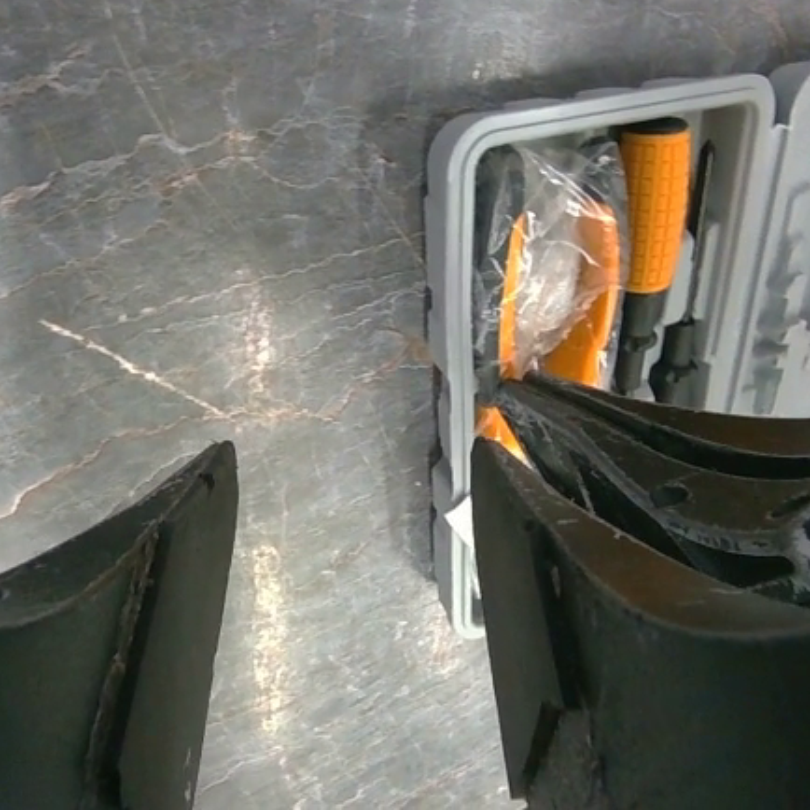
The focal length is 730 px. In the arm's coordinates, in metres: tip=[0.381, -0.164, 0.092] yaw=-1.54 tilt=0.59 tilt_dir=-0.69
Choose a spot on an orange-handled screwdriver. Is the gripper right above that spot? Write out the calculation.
Orange-handled screwdriver: pixel (652, 213)
Spot straight below the gripper: (243, 325)
Error right in the picture ≈ 0.128 m
Error up in the picture ≈ 0.026 m
Picture right, in the arm's axes = (cos(yaw), sin(yaw)) = (cos(-1.54), sin(-1.54)) = (0.031, -1.000)
Picture up, in the arm's axes = (-sin(yaw), cos(yaw)) = (1.000, 0.031)
Move = error right * picture right + error up * picture up = 0.128 * (0.031, -1.000) + 0.026 * (1.000, 0.031) = (0.030, -0.127) m
Goal = tip + move = (0.381, -0.164) + (0.030, -0.127) = (0.411, -0.291) m
Length of the move = sqrt(0.030^2 + (-0.127)^2) = 0.130 m
Lined up (within 0.02 m)? 0.130 >= 0.02, so no
